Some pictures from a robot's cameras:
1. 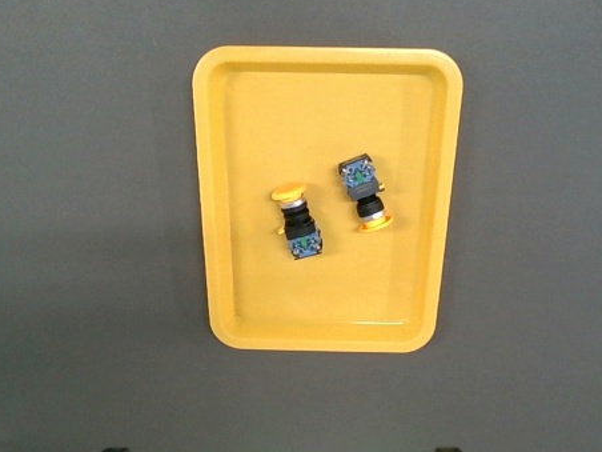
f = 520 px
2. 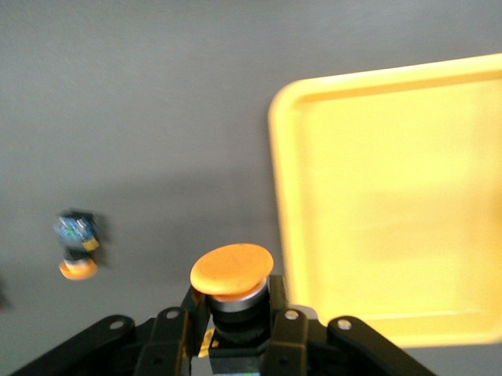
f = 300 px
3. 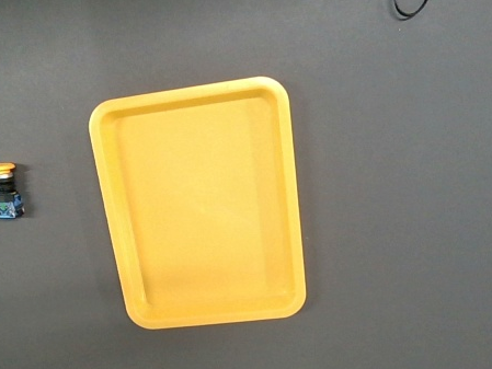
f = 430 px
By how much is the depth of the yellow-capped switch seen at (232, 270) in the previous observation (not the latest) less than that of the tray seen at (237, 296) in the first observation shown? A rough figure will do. 486 mm
